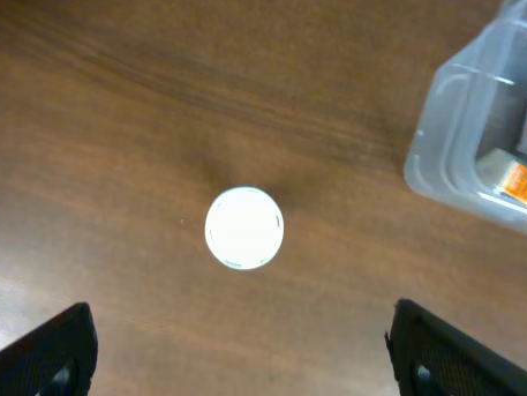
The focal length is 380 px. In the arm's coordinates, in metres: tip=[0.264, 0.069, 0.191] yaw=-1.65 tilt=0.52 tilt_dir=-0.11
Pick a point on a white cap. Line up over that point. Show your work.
White cap: pixel (243, 223)
Where the gripper would land: (241, 277)
Error right in the image ≈ 0.001 m
Error up in the image ≈ 0.023 m
Image right, in the arm's axes = (cos(yaw), sin(yaw)) = (cos(-1.65), sin(-1.65)) = (-0.079, -0.997)
Image up, in the arm's axes = (-sin(yaw), cos(yaw)) = (0.997, -0.079)
Move = error right × image right + error up × image up = 0.001 × (-0.079, -0.997) + 0.023 × (0.997, -0.079) = (0.023, -0.003) m
Target = tip + move = (0.264, 0.069) + (0.023, -0.003) = (0.287, 0.066) m
Distance to move = √(0.023² + (-0.003)²) = 0.023 m
Lined up already (within 0.02 m)? 0.023 ≥ 0.02, so no
